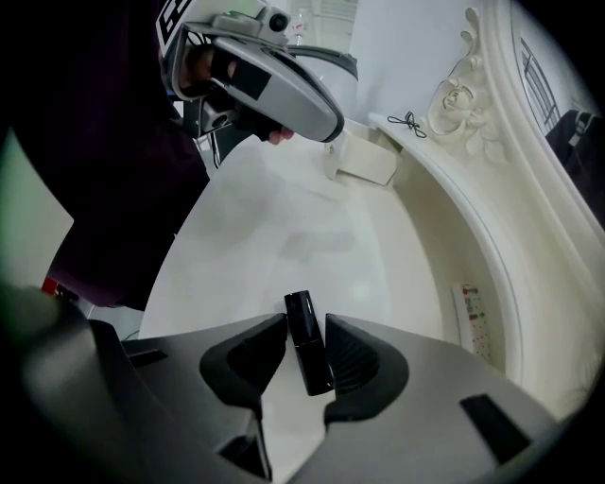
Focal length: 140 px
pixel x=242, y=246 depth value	141 mm.
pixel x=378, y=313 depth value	119 mm.
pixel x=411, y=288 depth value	134 mm.
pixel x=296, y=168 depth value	228 mm.
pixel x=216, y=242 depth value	139 mm.
